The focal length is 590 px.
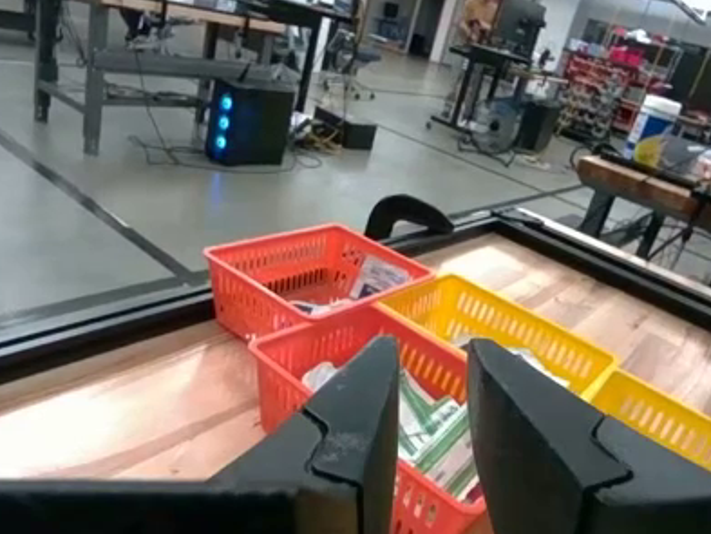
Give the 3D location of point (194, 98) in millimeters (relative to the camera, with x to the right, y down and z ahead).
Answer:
(-901, -946, 3343)

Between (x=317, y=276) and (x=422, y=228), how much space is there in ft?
0.71

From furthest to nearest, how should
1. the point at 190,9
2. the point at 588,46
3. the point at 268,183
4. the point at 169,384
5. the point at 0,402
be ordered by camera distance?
the point at 588,46, the point at 268,183, the point at 190,9, the point at 169,384, the point at 0,402

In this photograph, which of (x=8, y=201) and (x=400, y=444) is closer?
(x=400, y=444)

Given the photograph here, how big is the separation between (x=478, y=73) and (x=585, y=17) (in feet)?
2.77

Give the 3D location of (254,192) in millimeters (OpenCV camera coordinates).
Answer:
(-464, -343, 2741)

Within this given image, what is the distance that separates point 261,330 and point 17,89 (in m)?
3.72

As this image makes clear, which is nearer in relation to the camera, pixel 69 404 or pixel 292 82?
pixel 69 404

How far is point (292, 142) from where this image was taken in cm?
344.7

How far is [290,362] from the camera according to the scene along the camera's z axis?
1.194 feet

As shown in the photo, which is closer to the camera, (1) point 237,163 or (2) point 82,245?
(2) point 82,245

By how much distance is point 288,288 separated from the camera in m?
0.51

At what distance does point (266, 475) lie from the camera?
2.34 inches

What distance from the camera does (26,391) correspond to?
1.131 feet

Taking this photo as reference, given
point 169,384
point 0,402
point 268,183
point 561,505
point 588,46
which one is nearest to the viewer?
point 561,505

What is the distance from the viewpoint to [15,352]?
34.9 centimetres

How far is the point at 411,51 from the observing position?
4.38 metres

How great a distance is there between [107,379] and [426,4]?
4.41 meters

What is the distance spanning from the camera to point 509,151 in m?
3.81

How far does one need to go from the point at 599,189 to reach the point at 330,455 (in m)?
1.46

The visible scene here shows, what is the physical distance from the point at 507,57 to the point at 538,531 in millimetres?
4041

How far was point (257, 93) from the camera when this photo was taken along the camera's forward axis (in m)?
2.96

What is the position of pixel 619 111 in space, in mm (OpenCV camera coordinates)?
(1713, -1008, 3711)
